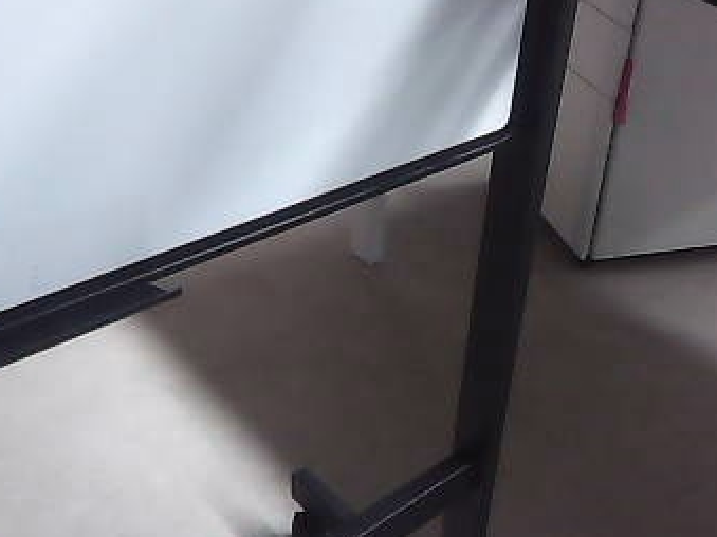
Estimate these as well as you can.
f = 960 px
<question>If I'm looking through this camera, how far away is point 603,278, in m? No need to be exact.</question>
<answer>1.92m.</answer>
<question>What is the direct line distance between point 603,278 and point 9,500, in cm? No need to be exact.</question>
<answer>117cm.</answer>
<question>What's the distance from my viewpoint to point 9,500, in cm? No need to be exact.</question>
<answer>138cm.</answer>
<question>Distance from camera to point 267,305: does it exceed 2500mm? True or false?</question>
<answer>False.</answer>
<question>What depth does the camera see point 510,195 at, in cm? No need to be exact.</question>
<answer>78cm.</answer>
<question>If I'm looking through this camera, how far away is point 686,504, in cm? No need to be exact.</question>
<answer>143cm.</answer>
